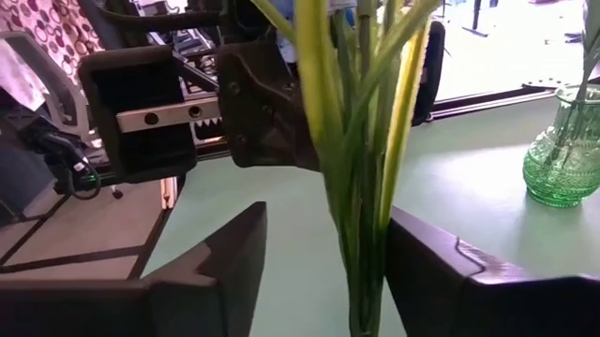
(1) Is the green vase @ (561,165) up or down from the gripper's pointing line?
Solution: down
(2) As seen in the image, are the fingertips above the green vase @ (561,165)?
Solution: no
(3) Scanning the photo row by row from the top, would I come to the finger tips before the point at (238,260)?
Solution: yes
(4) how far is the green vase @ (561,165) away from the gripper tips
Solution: 35.4 cm
